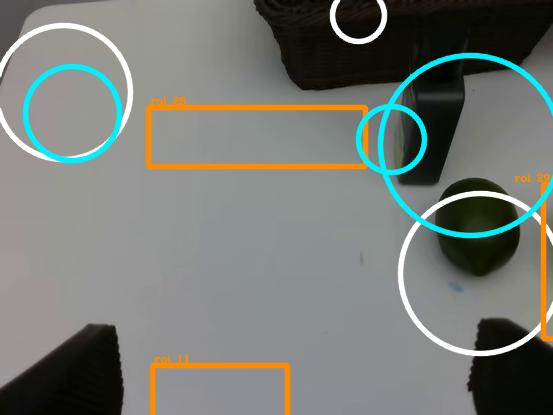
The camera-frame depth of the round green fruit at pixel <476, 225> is 36.9 cm.
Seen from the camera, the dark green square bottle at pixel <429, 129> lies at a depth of 38.8 cm.
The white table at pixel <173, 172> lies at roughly 46.4 cm from the camera.
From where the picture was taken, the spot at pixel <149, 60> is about 55.2 cm away.
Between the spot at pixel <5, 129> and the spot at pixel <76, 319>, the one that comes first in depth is the spot at pixel <76, 319>.
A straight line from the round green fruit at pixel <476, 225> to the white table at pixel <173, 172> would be 25.5 cm long.
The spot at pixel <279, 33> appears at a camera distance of 45.4 cm.
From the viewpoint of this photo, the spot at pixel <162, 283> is 40.2 cm away.
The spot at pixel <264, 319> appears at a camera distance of 38.2 cm.
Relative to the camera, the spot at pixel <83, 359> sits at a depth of 10.5 cm.
